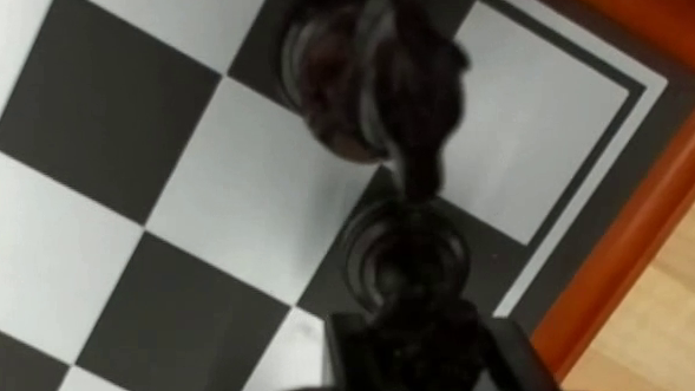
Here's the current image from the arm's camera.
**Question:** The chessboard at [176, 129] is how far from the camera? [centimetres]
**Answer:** 19.2

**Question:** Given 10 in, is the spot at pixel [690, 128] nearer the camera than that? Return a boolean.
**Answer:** true

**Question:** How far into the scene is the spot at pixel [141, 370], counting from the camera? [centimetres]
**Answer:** 20.4

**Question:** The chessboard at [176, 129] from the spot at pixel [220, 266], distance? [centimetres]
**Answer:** 3.3

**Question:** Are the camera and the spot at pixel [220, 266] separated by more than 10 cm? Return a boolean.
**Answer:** true

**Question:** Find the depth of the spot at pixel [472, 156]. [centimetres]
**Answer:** 19.9

